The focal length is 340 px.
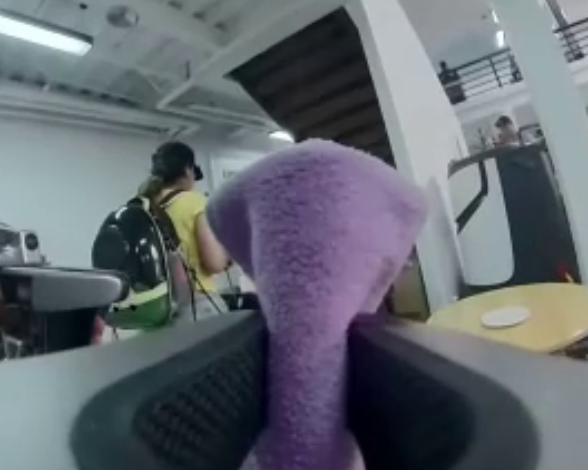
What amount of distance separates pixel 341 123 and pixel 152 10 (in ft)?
6.718

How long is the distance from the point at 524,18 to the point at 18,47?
344.6cm

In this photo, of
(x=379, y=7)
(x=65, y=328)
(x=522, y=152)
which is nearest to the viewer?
(x=65, y=328)

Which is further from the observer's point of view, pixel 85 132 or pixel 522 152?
pixel 85 132

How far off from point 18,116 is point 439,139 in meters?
3.911

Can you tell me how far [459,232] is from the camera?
2.040 meters

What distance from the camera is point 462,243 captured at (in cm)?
205.8

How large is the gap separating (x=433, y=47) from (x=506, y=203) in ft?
18.597

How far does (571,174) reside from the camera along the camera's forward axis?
1223 millimetres

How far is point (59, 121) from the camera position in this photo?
9.224ft

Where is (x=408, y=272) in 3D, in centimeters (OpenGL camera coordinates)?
(66.6, -23.7, -195.6)

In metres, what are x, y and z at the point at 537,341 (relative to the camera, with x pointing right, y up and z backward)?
(0.609, -0.303, -0.763)

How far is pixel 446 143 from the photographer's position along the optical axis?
2995 mm

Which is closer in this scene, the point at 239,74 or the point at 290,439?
the point at 290,439

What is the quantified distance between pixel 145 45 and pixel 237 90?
103.7cm

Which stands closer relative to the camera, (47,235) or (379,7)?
(379,7)

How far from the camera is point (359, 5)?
1.867 meters

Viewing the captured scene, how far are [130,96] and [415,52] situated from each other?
10.249ft

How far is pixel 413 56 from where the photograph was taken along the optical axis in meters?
2.787

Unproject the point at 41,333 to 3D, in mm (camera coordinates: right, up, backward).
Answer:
(-213, -94, -258)

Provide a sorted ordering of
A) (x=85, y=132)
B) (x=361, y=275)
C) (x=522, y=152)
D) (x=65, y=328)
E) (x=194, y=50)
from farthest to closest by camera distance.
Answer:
(x=85, y=132) → (x=194, y=50) → (x=522, y=152) → (x=65, y=328) → (x=361, y=275)

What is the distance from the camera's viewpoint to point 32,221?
263.0 centimetres

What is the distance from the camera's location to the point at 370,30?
1.857 meters
